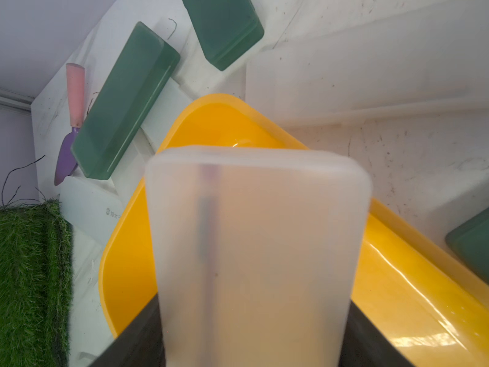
**To centre the purple trowel in the frame, would a right or left pan of the camera help?**
left

**If this photo were flipped left to right, which half would the purple trowel appear in, left or right?**
right

